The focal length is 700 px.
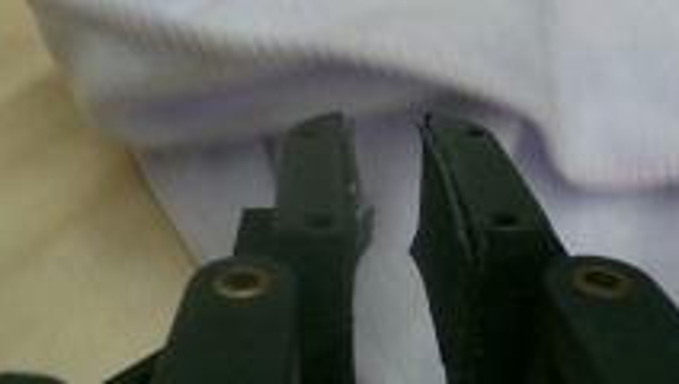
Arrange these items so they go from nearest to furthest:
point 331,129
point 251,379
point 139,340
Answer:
point 251,379 → point 331,129 → point 139,340

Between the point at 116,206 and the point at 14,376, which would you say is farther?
the point at 116,206

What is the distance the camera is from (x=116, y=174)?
158mm

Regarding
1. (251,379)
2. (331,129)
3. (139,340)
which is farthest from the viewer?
(139,340)

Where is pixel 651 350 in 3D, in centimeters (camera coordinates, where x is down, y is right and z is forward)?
(1.3, 2.6, 6.0)

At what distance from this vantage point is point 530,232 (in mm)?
73

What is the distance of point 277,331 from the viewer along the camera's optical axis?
63 mm

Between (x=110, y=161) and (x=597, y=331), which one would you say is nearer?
(x=597, y=331)

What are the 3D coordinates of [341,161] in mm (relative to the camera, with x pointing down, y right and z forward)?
(-4, 0, 90)

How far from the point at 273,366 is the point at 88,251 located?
0.101m

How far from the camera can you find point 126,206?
0.155 metres

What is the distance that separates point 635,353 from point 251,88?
7.6cm

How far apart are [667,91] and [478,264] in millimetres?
117

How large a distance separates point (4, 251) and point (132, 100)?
0.052 meters

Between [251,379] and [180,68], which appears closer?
[251,379]

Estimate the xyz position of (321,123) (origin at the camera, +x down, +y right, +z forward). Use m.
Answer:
(-0.010, -0.003, 0.101)

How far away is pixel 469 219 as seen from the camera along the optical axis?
7.6cm

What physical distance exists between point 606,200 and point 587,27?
45 millimetres

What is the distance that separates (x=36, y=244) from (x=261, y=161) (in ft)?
0.175

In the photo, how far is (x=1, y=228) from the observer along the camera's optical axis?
0.145 m

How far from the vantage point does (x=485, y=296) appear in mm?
74

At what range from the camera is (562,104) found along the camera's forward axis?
0.153 meters

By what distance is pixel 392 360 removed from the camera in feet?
0.415
